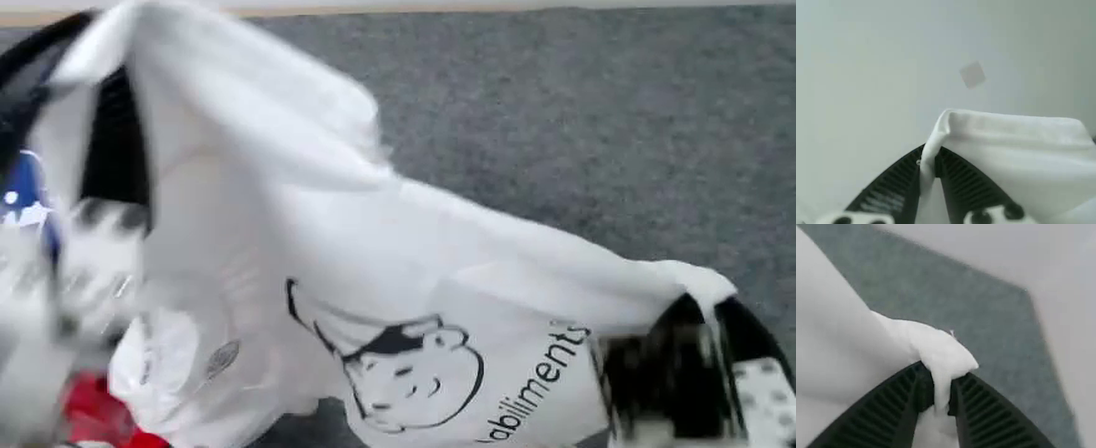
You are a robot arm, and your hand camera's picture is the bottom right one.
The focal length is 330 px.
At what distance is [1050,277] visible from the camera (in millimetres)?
696

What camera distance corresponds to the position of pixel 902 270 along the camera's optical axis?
551mm

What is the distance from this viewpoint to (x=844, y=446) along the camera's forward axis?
8.7 cm

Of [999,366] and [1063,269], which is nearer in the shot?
[999,366]

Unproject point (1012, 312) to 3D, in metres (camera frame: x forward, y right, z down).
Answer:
(0.669, 0.136, -0.049)

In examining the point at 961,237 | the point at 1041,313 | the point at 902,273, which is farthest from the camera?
the point at 1041,313

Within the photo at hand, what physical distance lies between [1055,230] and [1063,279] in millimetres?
104

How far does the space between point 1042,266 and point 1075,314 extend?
133 mm

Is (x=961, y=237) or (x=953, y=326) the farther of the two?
(x=961, y=237)

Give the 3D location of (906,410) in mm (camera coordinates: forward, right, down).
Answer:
(103, -12, 23)

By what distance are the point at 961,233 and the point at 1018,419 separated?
1.844 ft

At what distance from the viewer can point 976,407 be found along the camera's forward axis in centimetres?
10.4

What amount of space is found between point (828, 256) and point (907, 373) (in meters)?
0.408

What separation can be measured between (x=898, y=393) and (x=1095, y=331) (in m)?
0.554

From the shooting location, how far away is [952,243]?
633 millimetres

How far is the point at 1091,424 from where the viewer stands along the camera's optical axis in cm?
57.2

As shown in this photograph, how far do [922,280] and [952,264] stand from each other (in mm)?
101

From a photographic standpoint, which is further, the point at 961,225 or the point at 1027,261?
the point at 1027,261

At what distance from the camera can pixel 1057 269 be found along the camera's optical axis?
680 millimetres

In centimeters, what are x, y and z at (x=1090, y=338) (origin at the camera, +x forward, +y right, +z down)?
(59.5, 26.2, 0.5)

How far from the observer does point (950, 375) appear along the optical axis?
12.2cm

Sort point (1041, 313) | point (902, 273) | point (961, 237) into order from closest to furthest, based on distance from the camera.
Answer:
point (902, 273)
point (961, 237)
point (1041, 313)

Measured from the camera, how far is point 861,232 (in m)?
0.544
